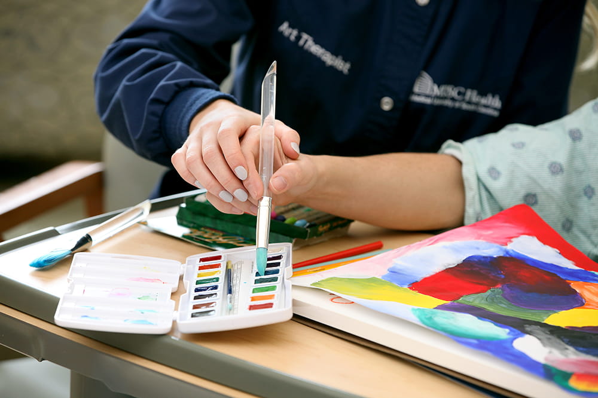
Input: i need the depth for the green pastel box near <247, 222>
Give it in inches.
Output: 34.2 in.
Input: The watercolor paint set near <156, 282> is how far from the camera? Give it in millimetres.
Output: 742 mm.
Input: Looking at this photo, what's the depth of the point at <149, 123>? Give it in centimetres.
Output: 98.4 cm.
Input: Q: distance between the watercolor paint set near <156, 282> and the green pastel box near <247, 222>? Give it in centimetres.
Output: 15.5 cm.
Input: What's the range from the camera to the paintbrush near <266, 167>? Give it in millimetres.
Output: 796 mm.
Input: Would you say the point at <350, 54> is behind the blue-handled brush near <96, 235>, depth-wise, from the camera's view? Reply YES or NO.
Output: YES.
